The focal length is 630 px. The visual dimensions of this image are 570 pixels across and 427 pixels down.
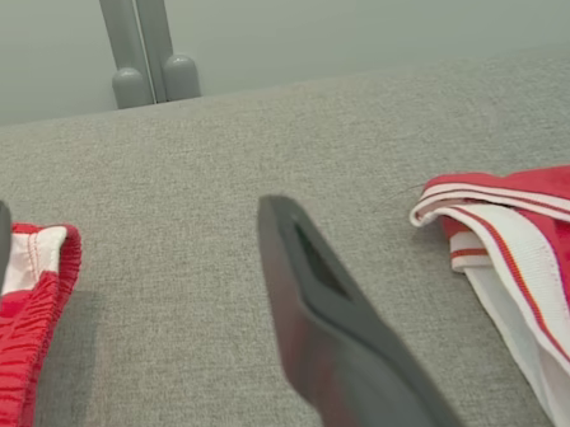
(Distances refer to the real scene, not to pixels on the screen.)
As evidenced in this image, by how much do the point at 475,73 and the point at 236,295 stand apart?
9.23 inches

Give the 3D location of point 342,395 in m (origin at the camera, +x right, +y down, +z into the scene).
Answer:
(0.006, 0.022, 0.082)

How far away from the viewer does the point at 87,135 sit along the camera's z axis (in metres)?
0.390

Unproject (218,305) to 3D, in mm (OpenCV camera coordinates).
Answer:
(-28, 40, 272)

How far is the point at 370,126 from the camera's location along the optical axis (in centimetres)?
37.7

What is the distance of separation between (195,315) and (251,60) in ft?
1.397

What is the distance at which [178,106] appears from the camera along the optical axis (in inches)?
16.36

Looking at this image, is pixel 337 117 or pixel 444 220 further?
pixel 337 117

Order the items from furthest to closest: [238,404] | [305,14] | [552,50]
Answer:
[305,14]
[552,50]
[238,404]

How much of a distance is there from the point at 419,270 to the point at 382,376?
0.694 ft

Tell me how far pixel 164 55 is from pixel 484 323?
0.446m

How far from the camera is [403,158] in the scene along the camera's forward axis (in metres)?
0.351

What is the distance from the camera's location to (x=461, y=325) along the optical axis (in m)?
0.267

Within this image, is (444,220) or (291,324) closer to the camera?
(291,324)

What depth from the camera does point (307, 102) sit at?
0.403 m

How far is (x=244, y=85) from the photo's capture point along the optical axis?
659mm

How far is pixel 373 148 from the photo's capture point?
1.179ft

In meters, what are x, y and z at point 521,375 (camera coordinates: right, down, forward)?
(0.079, 0.056, 0.252)

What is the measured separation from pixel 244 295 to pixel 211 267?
0.022 m

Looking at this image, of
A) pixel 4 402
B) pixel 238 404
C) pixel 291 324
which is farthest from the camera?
pixel 238 404

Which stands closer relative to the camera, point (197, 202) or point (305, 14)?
point (197, 202)

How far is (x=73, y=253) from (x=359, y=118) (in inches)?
7.75

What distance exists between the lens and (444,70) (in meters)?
0.431
